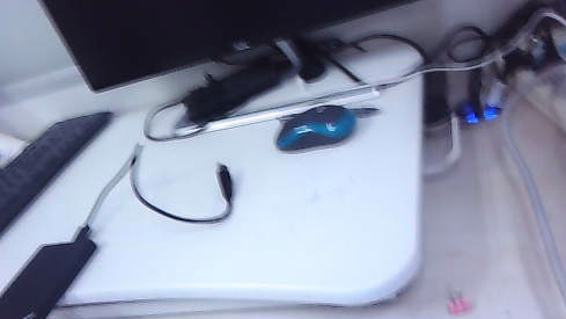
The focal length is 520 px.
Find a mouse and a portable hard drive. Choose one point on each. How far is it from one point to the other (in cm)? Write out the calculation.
Mouse: at (316, 128), depth: about 57.6 cm
Portable hard drive: at (36, 287), depth: about 54.9 cm
Difference across the image: about 33.9 cm
Depth difference = 57.6 - 54.9 = 2.7 cm
Straight-line distance = sqrt(difference across the image^2 + depth difference^2) = sqrt(33.9^2 + 2.7^2) = 34.0 cm
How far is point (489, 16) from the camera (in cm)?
70.5
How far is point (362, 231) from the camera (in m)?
0.450
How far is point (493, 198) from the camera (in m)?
0.510
